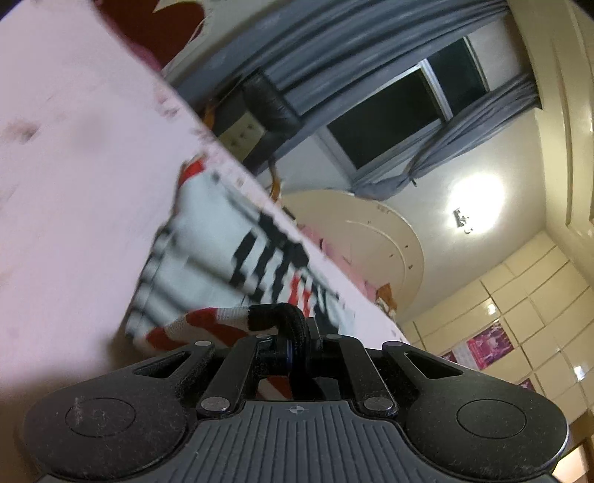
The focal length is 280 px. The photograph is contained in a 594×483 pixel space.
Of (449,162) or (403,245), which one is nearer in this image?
(449,162)

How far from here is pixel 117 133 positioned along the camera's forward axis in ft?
0.812

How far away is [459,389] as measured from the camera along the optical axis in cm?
5.9

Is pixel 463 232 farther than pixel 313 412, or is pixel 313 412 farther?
pixel 463 232

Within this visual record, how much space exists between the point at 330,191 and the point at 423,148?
0.781 meters

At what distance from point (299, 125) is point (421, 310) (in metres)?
2.567

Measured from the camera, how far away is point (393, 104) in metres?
1.643

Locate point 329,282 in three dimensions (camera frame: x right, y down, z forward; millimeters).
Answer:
(76, 58, 649)

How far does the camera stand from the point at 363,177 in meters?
1.976

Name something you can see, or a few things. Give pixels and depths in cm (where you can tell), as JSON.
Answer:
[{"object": "glowing ceiling lamp", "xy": [475, 204], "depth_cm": 213.6}, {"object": "dark window", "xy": [400, 107]}, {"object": "pale pink floral bedsheet", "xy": [74, 178], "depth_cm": 17.4}]

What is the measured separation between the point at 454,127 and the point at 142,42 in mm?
2127

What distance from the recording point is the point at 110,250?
0.607ft

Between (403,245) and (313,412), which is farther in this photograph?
(403,245)

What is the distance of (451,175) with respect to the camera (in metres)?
1.938

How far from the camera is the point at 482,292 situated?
2.697 meters

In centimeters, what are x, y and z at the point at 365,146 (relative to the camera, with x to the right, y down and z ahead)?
(49.2, -80.6, 186.3)

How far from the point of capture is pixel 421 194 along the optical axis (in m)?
2.018

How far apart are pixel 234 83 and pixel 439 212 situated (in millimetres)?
1892
